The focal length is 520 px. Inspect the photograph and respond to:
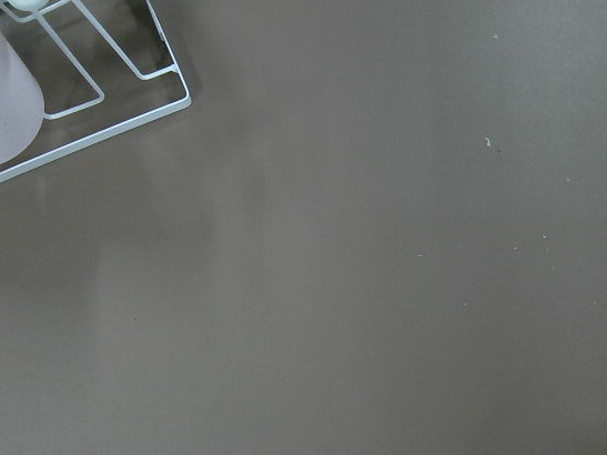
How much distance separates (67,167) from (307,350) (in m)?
0.220

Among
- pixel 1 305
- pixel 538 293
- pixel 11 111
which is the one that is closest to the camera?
pixel 11 111

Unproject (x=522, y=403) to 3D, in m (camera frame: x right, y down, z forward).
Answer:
(0.161, 0.130, 0.383)

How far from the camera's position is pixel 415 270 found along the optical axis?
0.387m

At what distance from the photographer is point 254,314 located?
14.68 inches

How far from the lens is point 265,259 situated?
37.8 centimetres

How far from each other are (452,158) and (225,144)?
0.173 m

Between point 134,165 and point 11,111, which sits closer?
point 11,111

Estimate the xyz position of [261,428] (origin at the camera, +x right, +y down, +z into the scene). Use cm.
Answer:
(-3.0, 14.3, 36.4)

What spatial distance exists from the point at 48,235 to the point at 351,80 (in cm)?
25.2

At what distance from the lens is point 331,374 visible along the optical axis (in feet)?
1.223

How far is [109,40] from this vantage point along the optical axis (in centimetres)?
31.6

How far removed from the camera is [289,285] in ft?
1.239

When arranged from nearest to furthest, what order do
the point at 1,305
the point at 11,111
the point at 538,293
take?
the point at 11,111, the point at 1,305, the point at 538,293

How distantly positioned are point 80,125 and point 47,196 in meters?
0.057

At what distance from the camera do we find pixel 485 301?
0.389 m

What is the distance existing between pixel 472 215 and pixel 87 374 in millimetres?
304

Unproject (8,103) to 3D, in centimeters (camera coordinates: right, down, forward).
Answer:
(-15.4, -6.4, 26.6)

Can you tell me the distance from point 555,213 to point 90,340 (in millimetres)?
359

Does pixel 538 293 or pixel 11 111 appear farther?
pixel 538 293

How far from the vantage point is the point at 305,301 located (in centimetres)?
37.7

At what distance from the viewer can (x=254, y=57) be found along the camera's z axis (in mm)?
395
